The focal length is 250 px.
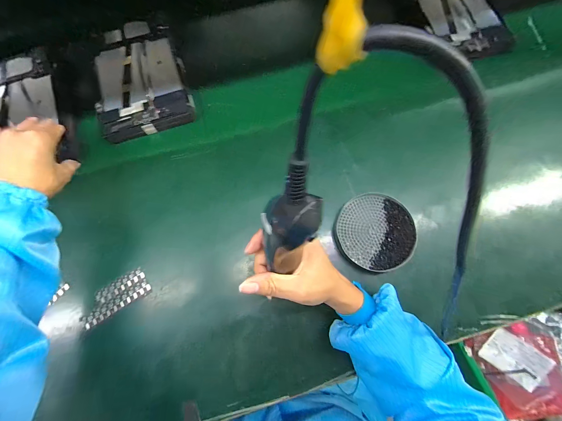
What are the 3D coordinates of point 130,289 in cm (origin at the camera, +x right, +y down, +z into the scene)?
(-21.5, 11.3, 35.3)

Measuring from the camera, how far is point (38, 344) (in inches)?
10.27

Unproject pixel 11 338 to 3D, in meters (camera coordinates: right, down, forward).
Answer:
(-0.262, 0.125, 0.241)

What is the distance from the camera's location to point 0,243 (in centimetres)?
24.1

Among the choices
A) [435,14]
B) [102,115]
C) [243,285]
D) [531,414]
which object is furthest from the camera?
[531,414]

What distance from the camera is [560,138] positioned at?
49.1cm

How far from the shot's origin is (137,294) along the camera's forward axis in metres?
0.352

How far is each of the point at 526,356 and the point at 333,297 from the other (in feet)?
1.898

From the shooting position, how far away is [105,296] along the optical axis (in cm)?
34.9

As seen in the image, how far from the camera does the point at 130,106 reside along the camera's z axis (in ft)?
1.351

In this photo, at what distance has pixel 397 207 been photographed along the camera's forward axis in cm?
36.9

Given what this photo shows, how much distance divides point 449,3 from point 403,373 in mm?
625

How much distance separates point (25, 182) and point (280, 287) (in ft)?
1.040

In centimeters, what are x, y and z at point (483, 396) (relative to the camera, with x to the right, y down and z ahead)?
(23.3, 21.5, 28.5)

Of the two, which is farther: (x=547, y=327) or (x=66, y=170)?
(x=547, y=327)

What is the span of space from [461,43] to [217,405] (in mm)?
691

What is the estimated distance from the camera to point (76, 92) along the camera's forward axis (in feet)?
1.463

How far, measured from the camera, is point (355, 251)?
1.187 feet

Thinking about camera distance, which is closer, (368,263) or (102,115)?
(368,263)

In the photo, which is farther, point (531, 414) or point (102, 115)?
point (531, 414)

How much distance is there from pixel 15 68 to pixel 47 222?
374 mm

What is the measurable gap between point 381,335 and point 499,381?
54.1 cm

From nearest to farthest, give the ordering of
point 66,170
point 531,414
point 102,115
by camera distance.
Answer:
1. point 66,170
2. point 102,115
3. point 531,414
